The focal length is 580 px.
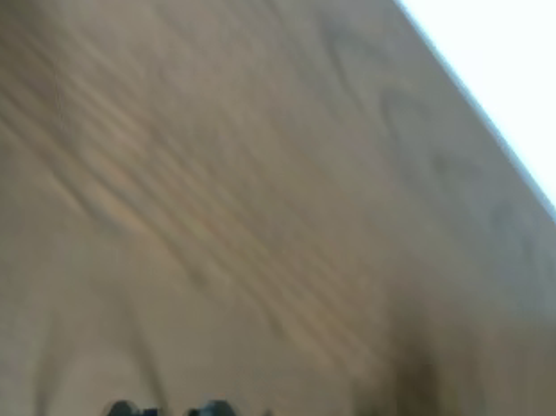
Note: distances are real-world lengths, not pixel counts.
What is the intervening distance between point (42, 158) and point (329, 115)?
0.265 metres

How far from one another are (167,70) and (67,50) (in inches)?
2.89

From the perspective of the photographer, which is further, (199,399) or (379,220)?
(379,220)

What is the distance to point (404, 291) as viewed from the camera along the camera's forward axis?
0.580 metres

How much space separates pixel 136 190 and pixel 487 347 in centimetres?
49.9

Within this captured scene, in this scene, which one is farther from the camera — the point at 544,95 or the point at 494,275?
the point at 494,275

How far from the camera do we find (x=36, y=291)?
30.4cm

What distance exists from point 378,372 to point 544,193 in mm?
407

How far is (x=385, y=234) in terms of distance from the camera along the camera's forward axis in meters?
0.559

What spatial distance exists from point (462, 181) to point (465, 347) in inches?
7.04

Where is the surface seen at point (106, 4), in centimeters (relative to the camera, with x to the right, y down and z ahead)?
(-10.6, -12.6, 34.9)

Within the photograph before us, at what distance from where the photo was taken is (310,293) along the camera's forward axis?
477mm

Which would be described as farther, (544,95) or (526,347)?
(526,347)

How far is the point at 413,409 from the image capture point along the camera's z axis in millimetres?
582

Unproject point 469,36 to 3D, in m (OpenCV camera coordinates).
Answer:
(0.176, -0.162, 0.594)

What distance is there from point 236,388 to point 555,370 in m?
0.593

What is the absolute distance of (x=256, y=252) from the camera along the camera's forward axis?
0.434 meters

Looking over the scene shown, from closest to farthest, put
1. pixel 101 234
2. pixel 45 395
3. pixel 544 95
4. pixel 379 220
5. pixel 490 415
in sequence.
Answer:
pixel 45 395, pixel 101 234, pixel 379 220, pixel 544 95, pixel 490 415

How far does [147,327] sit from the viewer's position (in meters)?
0.358

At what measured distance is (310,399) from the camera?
471 mm

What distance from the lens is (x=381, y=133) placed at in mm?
560

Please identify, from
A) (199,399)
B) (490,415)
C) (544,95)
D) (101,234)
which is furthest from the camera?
(490,415)

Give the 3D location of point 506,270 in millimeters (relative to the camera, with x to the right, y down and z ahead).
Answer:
(266, 76, 747)
